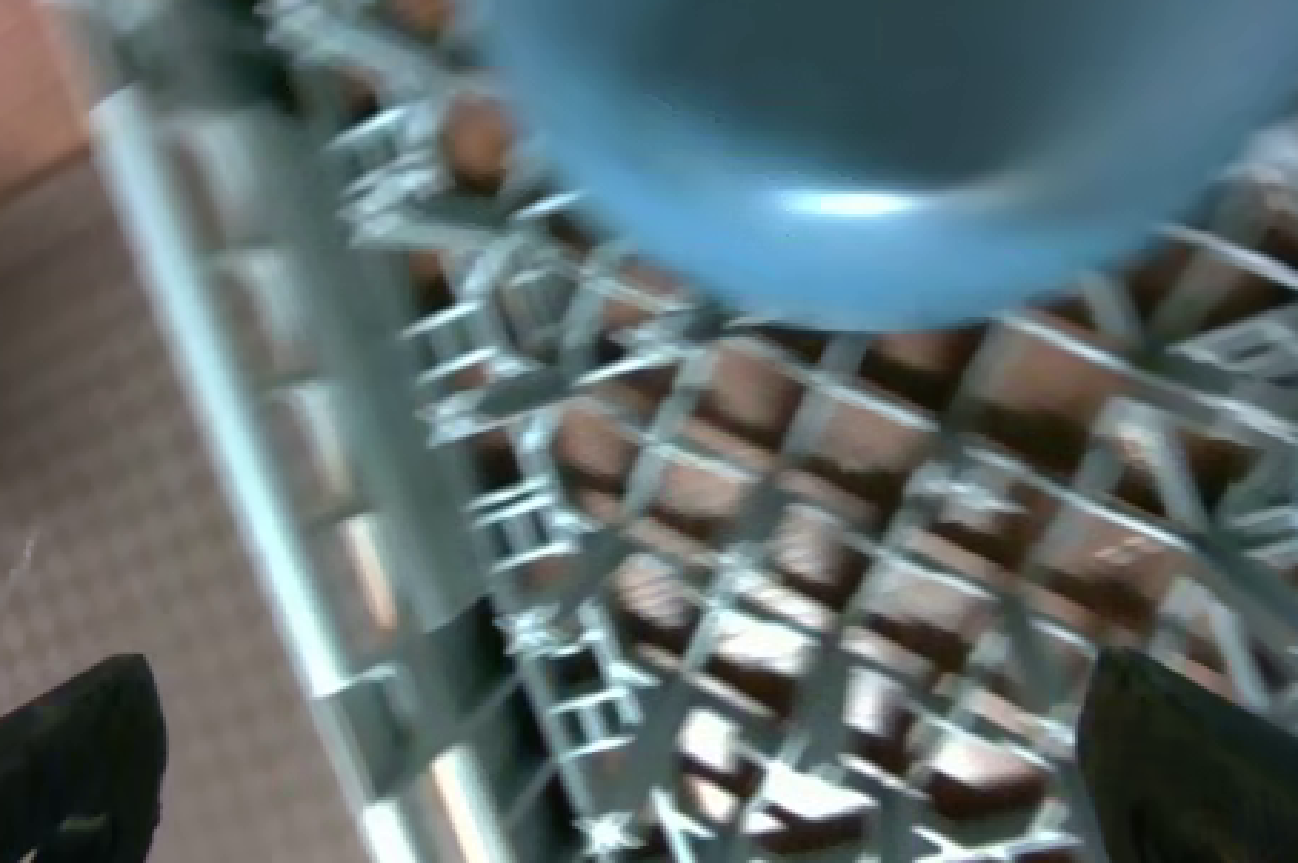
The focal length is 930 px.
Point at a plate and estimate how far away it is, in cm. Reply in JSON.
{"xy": [927, 81], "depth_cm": 17.5}
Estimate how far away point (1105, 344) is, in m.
0.255
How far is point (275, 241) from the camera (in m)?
0.262
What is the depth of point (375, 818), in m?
0.231
